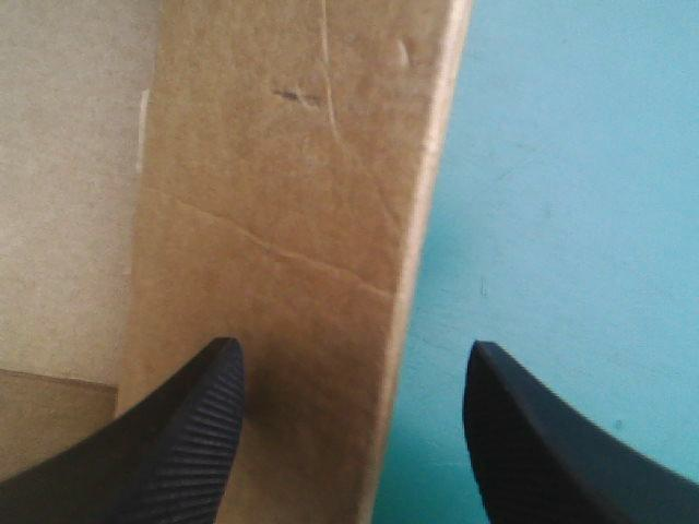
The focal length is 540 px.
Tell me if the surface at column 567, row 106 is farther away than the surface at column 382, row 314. Yes
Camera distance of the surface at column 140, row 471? About 7.0 centimetres from the camera.
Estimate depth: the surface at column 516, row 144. It's roughly 19.7 centimetres from the lens.
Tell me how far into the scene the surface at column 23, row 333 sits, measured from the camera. 20.6 centimetres, roughly.
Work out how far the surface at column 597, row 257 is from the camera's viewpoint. Depth: 20.3 centimetres.
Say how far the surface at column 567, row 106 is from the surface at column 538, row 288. Close to 6.8 centimetres.
